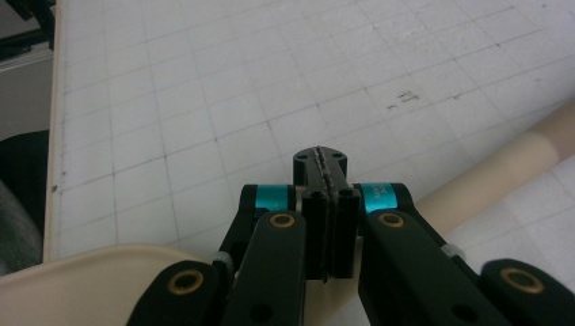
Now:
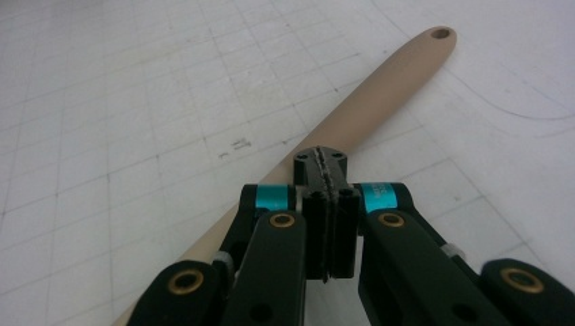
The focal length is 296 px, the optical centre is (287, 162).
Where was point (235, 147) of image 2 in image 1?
[402, 99]
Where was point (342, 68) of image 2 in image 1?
[499, 22]
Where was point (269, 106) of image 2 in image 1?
[427, 59]
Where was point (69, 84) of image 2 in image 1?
[190, 25]
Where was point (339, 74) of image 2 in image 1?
[497, 28]
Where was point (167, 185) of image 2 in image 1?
[338, 135]
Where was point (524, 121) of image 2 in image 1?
out of view
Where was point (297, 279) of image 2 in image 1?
on the gripper
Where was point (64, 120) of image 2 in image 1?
[197, 63]
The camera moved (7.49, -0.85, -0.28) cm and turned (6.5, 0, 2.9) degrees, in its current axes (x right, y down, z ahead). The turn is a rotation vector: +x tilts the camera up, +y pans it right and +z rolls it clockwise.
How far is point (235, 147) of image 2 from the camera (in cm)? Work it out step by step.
Match in image 1: (402, 99)
Lens distortion: small
With the camera's turn undone = (402, 99) rotated by (-6.5, 0, -2.9) degrees = (397, 128)
Shift in x = 397 − 235 = 162 px
Pixels from centre = 397 − 287 = 110 px
Depth = (focal length × move right − pixels from centre × move ahead) / shift = (296 × 7.49 − 110 × (-0.28)) / 162 = (2217.04 − (-30.8)) / 162 = 2247.84 / 162 = 13.9 cm
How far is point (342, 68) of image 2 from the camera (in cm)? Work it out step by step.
Match in image 1: (499, 22)
Lens distortion: small
With the camera's turn undone = (499, 22) rotated by (-6.5, 0, -2.9) degrees = (483, 51)
Shift in x = 483 − 342 = 141 px
Pixels from centre = 483 − 287 = 196 px
Depth = (focal length × move right − pixels from centre × move ahead) / shift = (296 × 7.49 − 196 × (-0.28)) / 141 = (2217.04 − (-54.88)) / 141 = 2271.92 / 141 = 16.1 cm
